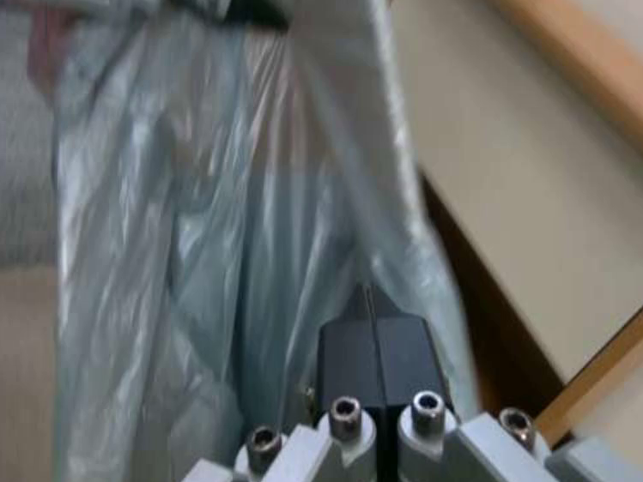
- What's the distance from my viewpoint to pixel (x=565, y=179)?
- 377 mm
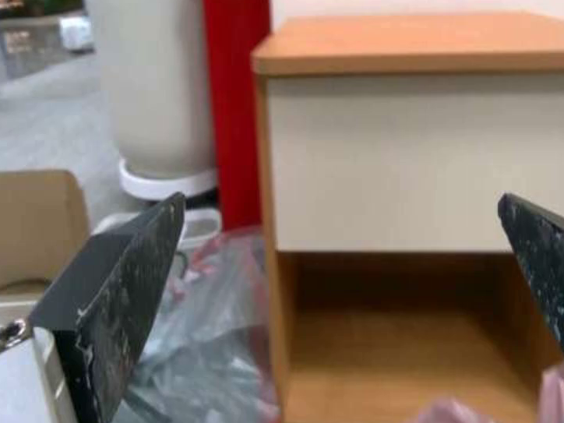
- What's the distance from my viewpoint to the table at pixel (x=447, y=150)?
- 368 mm
